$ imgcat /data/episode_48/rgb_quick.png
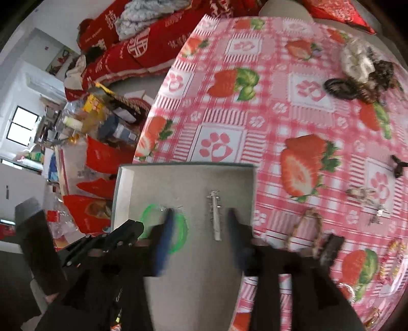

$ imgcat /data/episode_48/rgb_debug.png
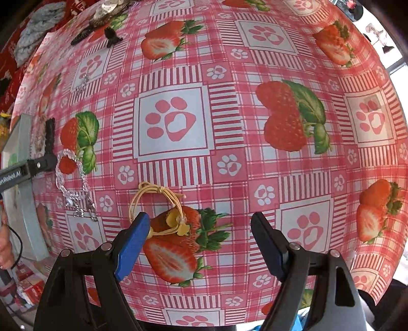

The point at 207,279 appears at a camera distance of 13.2 centimeters.
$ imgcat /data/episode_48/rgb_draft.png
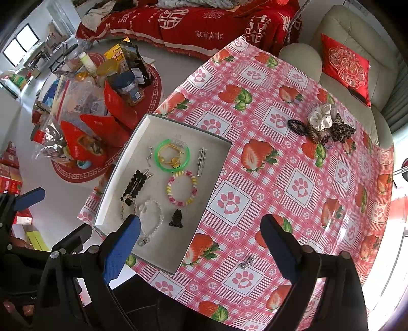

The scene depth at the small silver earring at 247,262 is 28.3 centimeters.
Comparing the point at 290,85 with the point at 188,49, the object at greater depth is the point at 188,49.
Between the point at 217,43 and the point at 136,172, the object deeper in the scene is the point at 217,43.
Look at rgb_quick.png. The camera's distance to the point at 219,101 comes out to 22.8 centimeters.
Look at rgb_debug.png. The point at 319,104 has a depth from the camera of 12.4 centimeters.
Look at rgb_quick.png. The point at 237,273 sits 15.8 centimeters from the camera.
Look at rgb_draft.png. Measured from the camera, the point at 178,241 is 29.5 centimeters away.
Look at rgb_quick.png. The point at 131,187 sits 26.0 centimeters from the camera.
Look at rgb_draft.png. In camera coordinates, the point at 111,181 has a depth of 30.5 centimeters.
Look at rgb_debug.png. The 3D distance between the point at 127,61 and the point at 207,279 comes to 26.7 centimeters.
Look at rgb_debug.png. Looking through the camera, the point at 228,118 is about 13.3 centimeters away.
